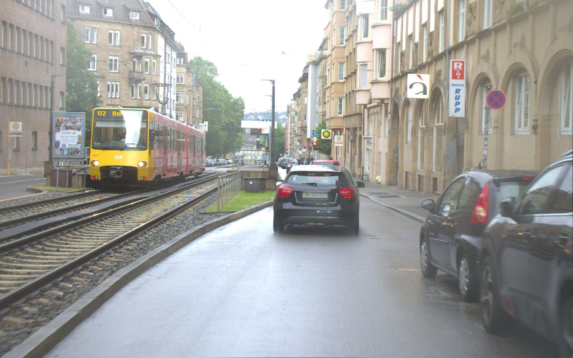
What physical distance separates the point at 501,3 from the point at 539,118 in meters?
6.46

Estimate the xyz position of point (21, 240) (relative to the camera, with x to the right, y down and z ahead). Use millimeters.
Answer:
(-4685, 1149, 18190)

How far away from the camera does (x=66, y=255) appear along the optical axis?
1661 centimetres

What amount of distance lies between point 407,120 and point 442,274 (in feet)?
140

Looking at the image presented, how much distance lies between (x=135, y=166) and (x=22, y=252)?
2678 centimetres

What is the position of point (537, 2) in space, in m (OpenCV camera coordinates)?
(6.47, -4.39, 26.14)

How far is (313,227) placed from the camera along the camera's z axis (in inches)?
797

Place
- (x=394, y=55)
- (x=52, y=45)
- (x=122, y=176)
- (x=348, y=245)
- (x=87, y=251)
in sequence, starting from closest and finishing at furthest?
(x=87, y=251)
(x=348, y=245)
(x=122, y=176)
(x=394, y=55)
(x=52, y=45)

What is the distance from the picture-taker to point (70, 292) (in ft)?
39.3

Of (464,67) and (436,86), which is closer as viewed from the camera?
(464,67)

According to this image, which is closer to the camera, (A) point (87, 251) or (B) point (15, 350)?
(B) point (15, 350)

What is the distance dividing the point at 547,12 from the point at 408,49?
95.6 ft

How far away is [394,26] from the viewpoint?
57593mm

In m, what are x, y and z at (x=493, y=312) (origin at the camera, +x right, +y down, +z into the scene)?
(1.89, 1.23, 9.24)

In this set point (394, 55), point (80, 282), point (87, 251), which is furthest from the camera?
point (394, 55)

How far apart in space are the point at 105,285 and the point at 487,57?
2294cm

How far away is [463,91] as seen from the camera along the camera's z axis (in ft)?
111

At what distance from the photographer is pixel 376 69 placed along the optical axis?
6833cm

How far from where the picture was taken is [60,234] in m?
19.2

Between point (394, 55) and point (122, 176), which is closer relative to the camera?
point (122, 176)

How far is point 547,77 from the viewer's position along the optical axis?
24879 millimetres

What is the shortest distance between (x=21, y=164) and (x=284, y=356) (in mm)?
59288

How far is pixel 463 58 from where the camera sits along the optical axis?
37037mm
